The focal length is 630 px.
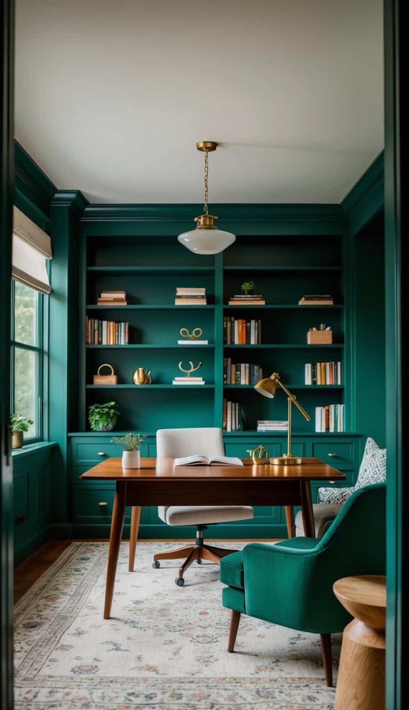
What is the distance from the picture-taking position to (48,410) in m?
5.14

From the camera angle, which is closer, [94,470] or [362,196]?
[94,470]

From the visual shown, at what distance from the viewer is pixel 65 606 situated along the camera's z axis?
3.52 meters

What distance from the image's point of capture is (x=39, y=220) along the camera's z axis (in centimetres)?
500

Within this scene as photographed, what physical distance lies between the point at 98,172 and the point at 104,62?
1.59 metres

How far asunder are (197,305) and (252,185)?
1.14m

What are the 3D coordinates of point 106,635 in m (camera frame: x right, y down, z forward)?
(-0.48, 1.39, 3.10)

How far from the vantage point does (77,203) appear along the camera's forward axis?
522 centimetres

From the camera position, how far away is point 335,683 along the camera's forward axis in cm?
261

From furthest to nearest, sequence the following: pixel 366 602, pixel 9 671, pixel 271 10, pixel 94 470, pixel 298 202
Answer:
pixel 298 202 → pixel 94 470 → pixel 271 10 → pixel 366 602 → pixel 9 671

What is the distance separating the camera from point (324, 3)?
8.49ft

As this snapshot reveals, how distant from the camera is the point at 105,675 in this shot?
2658 mm

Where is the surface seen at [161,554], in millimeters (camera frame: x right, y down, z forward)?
(-296, 1360, 4273)

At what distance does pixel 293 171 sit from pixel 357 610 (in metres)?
3.33

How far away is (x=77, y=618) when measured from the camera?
334 cm

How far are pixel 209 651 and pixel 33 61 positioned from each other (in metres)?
2.92

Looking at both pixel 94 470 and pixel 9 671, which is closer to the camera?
pixel 9 671

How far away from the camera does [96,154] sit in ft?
14.0

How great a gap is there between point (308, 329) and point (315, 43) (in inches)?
123

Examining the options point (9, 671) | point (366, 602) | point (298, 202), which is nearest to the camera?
point (9, 671)

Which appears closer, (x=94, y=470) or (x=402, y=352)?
(x=402, y=352)

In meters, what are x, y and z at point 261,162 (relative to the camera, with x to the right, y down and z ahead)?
(0.40, -1.35, 4.38)

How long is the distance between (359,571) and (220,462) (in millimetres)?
1470
